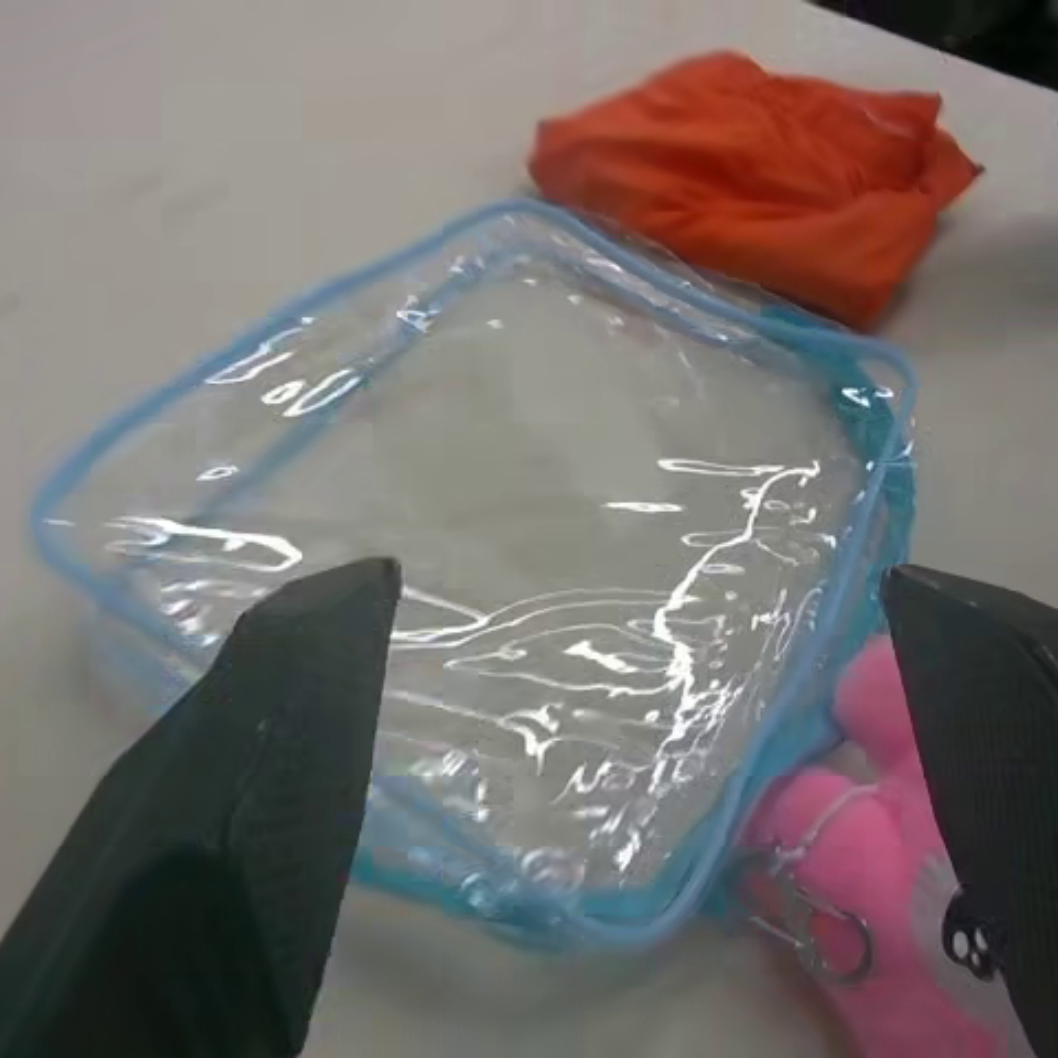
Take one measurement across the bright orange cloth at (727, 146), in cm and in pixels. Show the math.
Real size ≈ 15.8 cm
Edge pixels: (604, 99), (933, 225)
Size in pixels = √((933 − 604)² + (225 − 99)²) = 352 px
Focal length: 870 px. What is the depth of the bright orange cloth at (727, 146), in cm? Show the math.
Distance = focal length × real size ÷ size in pixels = 870 × 15.8 ÷ 352 = 39.1 cm
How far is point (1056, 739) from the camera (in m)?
0.068
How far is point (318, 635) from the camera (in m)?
0.077
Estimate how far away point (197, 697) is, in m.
0.069
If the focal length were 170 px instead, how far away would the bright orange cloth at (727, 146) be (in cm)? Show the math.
Distance = focal length × real size ÷ size in pixels = 170 × 15.8 ÷ 352 = 7.6 cm
